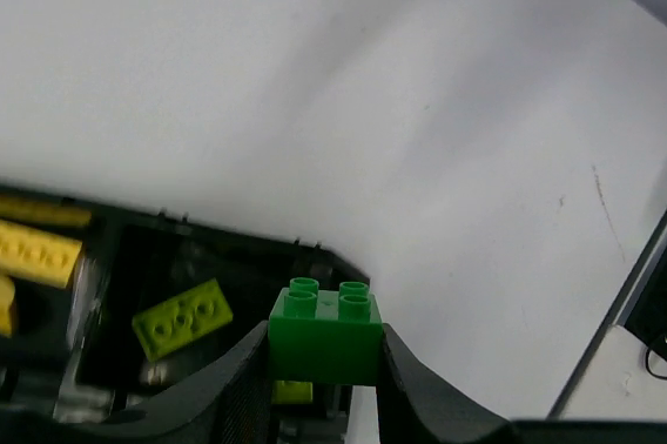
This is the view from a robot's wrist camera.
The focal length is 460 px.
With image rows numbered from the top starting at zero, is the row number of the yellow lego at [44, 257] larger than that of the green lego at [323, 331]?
no

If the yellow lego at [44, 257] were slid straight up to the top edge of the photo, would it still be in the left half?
yes

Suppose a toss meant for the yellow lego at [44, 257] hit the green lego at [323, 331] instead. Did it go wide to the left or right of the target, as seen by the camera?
right

